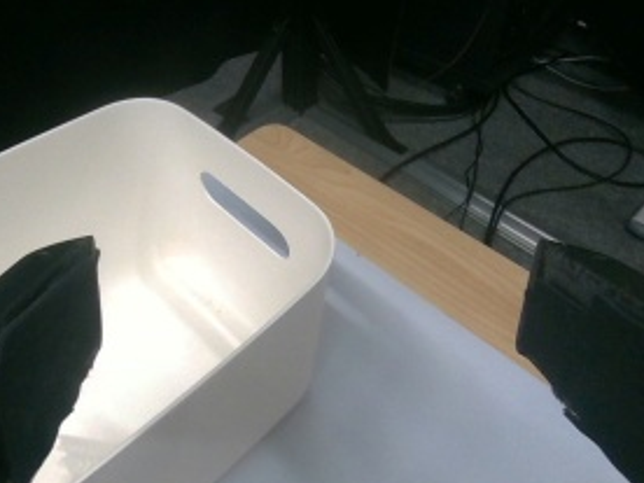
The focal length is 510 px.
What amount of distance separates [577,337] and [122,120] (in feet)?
0.948

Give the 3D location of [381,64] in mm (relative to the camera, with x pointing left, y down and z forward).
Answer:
(-159, -491, 1428)

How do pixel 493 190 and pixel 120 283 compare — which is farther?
pixel 493 190

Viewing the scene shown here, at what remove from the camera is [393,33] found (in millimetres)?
1360

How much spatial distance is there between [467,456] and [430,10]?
4.302 feet

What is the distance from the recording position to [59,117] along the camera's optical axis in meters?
1.179

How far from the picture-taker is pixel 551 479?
319 millimetres

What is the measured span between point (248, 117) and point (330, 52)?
31.4cm

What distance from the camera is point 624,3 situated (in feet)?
4.874

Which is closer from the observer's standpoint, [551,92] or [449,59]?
[449,59]

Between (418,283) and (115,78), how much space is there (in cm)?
109.1

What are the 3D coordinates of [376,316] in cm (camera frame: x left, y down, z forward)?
(-3.9, 5.5, 38.4)

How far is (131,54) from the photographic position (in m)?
1.222

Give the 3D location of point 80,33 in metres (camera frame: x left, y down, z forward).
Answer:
(0.552, -0.477, 1.093)

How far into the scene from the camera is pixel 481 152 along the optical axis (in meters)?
1.495

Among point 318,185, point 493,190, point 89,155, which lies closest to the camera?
point 89,155

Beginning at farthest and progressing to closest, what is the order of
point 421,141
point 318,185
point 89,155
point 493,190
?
point 421,141 → point 493,190 → point 318,185 → point 89,155

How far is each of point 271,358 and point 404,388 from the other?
14.8 cm

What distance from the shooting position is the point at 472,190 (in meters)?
1.391

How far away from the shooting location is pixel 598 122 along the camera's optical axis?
1.594 meters

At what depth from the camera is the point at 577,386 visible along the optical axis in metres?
0.084

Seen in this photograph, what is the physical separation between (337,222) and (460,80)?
119.6 centimetres

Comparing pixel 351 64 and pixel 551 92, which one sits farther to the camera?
pixel 551 92
